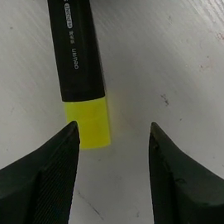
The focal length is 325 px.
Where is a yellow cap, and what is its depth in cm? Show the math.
Pixel: (91, 121)
Edges: (84, 100), (91, 148)
Size in the image = sqrt((91 - 84)^2 + (148 - 100)^2) = 49 px
Real size ≈ 3.1 cm
Distance from the camera = focal length * real size / size in the image = 325 * 3.1 / 49 = 20.6 cm
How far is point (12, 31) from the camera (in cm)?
20.8
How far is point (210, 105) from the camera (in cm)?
20.5
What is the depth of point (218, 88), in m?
0.201
